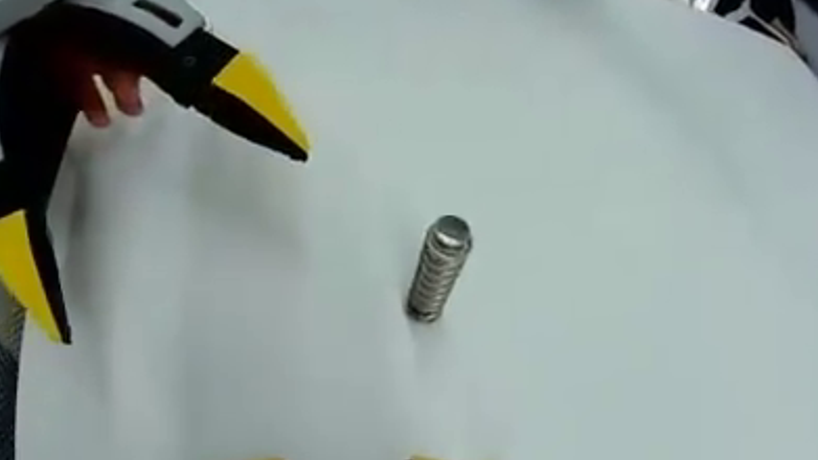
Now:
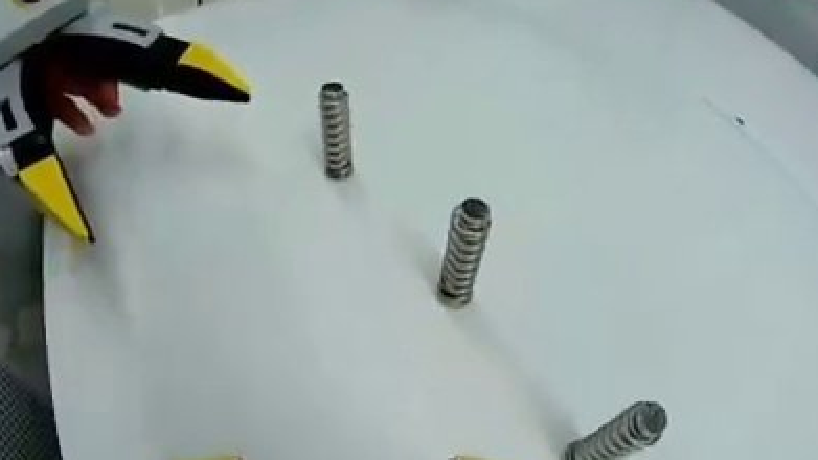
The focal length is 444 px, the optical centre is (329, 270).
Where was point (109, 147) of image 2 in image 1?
[128, 142]
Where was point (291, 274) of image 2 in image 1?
out of view
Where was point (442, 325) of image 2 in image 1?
out of view
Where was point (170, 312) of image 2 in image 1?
[149, 456]
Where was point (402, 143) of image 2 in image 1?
[512, 279]
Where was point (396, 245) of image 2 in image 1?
[455, 457]
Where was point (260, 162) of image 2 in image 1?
[315, 251]
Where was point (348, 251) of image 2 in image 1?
[391, 451]
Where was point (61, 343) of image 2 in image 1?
[23, 435]
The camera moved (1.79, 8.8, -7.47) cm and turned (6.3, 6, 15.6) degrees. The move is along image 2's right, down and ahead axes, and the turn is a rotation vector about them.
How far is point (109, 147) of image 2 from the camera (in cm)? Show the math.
In image 1: (128, 142)
Lens distortion: too large to triangulate
Depth by eye ≈ 30.8 cm
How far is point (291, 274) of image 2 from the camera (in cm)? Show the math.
In image 1: out of view, so can't triangulate
Depth by eye ≈ 22.1 cm
